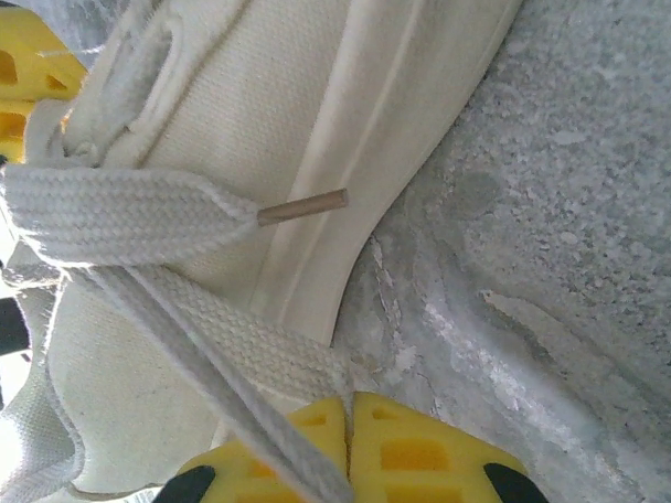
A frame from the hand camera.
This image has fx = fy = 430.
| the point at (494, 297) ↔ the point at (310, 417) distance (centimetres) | 5.3 |
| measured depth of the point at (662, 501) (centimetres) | 8.4 |
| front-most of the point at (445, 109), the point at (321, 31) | point at (321, 31) |
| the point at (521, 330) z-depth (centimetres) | 10.0 |
